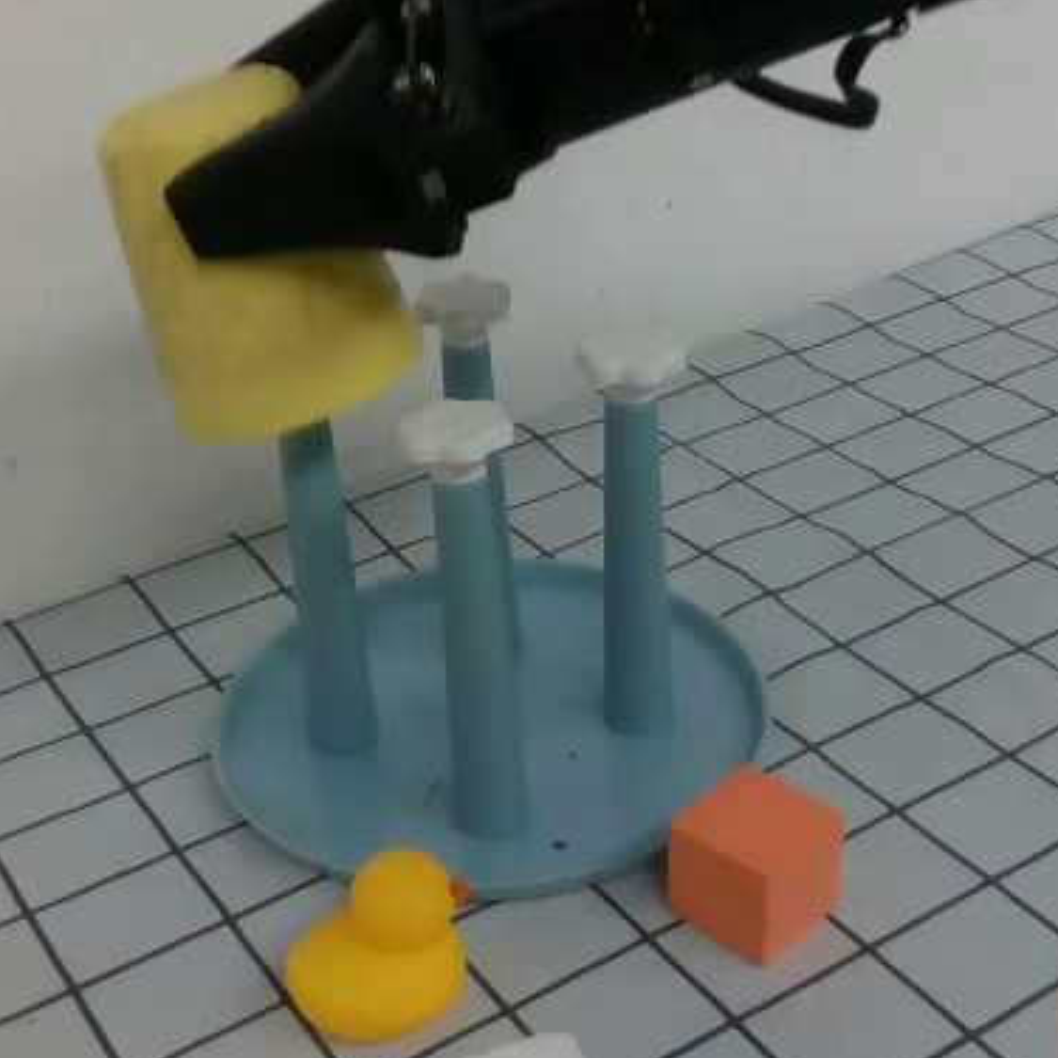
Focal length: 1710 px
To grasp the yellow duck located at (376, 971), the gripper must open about 5.4 cm.
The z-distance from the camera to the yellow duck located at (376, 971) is 46.4 cm.
